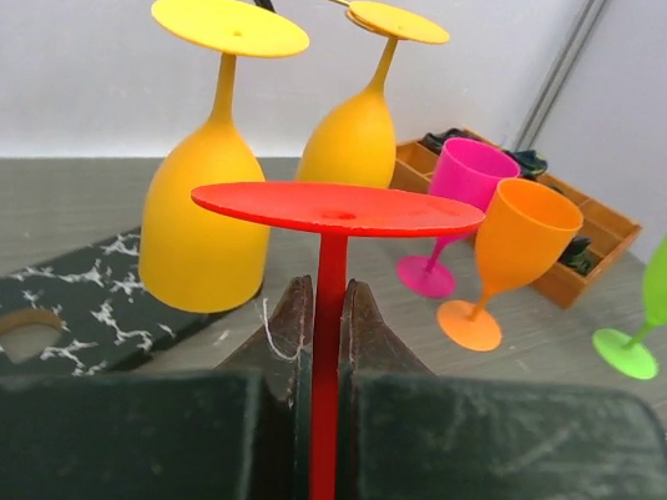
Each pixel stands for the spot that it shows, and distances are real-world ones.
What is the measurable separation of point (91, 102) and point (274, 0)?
0.267 meters

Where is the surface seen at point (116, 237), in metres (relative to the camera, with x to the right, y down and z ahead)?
(-0.218, -0.013, 0.489)

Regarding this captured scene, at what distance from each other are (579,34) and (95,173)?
829mm

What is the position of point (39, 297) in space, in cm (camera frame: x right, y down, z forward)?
(-24.7, 4.0, 40.8)

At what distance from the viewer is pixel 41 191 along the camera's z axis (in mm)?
547

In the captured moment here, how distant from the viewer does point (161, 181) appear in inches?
10.81

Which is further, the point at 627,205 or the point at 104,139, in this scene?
the point at 627,205

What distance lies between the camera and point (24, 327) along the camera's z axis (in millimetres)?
399

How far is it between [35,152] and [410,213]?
0.638 m

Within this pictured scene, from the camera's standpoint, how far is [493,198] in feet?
1.493

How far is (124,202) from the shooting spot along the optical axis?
0.567 metres

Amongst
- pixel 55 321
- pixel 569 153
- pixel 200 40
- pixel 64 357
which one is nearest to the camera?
pixel 200 40

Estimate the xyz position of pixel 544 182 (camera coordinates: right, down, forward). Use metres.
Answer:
(0.356, -0.114, 0.820)

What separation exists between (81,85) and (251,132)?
0.233m

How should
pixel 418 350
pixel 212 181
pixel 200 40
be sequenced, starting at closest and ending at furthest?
pixel 200 40 < pixel 212 181 < pixel 418 350

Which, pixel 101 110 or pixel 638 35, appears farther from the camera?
pixel 638 35

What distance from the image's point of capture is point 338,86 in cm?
74.2

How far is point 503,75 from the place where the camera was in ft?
2.859

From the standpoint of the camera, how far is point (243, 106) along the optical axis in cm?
69.6

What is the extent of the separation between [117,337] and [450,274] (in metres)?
0.386

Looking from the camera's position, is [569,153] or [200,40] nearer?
[200,40]

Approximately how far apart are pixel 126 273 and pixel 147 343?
8.7cm

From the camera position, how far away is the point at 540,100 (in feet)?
3.082
